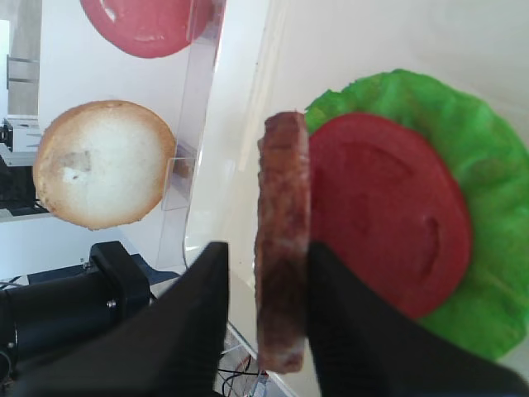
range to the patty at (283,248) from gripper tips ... 0.02 metres
